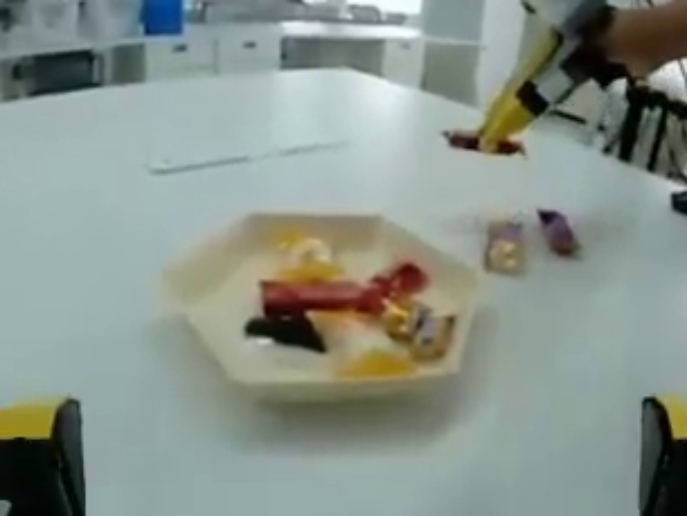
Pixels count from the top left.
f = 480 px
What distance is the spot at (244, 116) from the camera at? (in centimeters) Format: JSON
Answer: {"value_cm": 79.7}
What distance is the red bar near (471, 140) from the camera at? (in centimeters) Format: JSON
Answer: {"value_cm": 45.6}
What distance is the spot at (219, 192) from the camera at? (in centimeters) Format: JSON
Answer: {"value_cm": 51.1}
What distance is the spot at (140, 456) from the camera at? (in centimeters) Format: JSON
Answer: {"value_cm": 21.9}
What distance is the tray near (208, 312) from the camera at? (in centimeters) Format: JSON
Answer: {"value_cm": 31.9}
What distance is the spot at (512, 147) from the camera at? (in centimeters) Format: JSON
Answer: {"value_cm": 45.2}
